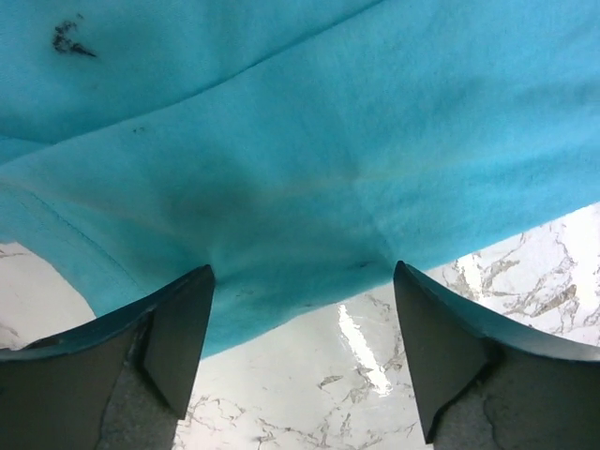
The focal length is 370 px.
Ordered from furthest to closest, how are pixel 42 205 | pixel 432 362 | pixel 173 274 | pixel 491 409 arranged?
pixel 173 274, pixel 42 205, pixel 432 362, pixel 491 409

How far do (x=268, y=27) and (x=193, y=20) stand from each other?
0.075ft

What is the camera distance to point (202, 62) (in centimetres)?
11.6

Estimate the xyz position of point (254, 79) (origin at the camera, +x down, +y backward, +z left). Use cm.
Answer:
(-4.8, -12.0, 1.7)

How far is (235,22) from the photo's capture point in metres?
0.11

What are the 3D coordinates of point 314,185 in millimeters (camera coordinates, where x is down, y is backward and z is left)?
(-16, -138, -3)

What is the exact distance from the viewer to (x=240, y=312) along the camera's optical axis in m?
0.16

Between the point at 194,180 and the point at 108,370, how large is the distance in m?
0.08

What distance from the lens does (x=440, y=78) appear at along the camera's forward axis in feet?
0.42

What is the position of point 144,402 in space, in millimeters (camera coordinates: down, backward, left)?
(42, -86, 38)

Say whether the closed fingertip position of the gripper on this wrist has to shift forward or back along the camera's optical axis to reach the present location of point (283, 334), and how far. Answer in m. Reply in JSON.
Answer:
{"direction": "forward", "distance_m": 0.032}

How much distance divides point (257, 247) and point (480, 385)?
3.75 inches

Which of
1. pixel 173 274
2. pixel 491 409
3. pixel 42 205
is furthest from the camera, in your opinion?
pixel 173 274

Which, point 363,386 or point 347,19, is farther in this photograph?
point 363,386

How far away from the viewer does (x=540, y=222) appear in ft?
0.54

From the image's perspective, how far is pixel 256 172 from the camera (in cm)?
13.3

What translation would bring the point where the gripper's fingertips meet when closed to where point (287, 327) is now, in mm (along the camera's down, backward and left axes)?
(31, -30, 7)

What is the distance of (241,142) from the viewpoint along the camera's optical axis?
128mm

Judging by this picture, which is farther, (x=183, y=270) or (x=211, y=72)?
(x=183, y=270)

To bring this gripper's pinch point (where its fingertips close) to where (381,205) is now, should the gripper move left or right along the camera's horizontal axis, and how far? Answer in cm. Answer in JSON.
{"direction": "right", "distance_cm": 3.2}

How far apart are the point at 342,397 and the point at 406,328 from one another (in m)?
0.10

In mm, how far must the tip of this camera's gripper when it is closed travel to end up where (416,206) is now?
55

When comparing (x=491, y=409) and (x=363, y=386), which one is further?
(x=363, y=386)

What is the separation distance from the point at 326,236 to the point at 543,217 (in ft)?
0.32

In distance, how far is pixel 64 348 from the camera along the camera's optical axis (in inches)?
2.70

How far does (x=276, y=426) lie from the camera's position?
0.717ft

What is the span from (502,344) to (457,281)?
11.3 centimetres
